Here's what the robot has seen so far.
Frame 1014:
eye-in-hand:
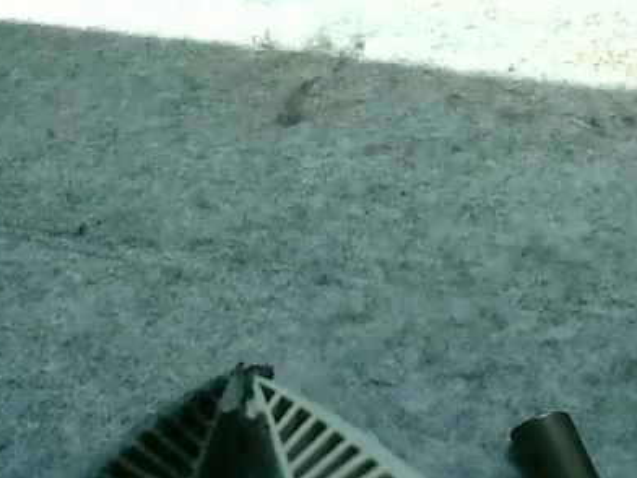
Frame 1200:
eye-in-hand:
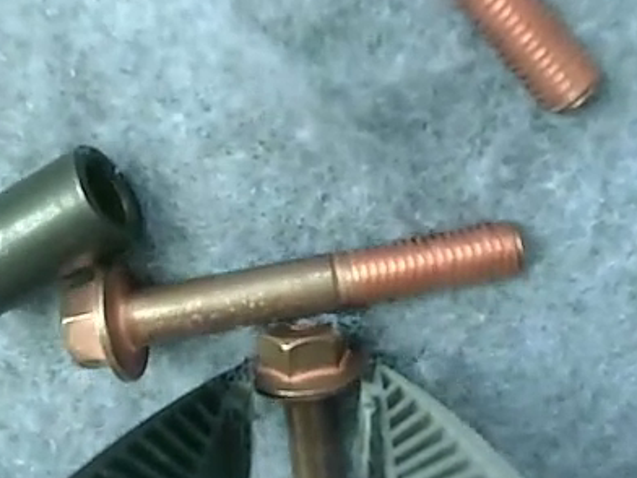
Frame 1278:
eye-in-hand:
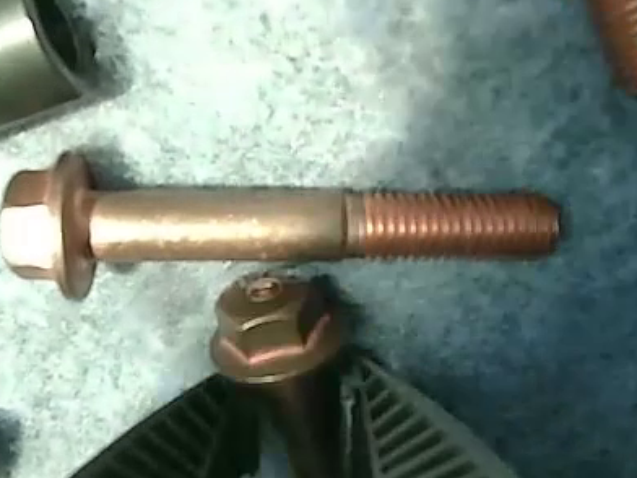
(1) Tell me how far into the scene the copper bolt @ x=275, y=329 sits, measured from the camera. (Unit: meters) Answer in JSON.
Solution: {"answer_m": 0.099}
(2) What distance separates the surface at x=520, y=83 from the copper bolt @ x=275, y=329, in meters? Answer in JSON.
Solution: {"answer_m": 0.046}
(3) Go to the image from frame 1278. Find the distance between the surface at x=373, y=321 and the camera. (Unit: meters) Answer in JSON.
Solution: {"answer_m": 0.115}
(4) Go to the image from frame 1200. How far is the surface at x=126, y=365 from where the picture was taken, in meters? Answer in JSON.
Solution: {"answer_m": 0.110}
